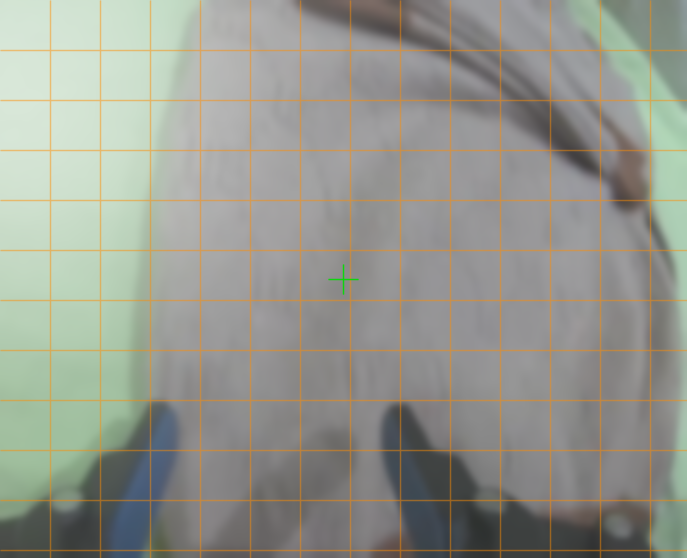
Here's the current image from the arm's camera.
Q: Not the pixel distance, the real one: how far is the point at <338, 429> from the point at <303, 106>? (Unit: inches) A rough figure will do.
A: About 6 in
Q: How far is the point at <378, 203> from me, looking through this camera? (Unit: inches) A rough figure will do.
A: About 8 in
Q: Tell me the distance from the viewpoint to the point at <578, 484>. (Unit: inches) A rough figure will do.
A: About 9 in
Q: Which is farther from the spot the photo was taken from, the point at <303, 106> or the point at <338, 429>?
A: The point at <303, 106>
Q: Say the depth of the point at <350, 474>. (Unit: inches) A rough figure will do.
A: About 6 in
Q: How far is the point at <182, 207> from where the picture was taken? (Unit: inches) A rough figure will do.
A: About 6 in
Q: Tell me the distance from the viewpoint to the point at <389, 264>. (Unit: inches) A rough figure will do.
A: About 8 in
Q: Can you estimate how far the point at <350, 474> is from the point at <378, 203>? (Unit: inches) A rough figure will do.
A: About 5 in
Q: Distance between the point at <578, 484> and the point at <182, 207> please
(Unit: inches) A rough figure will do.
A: About 11 in
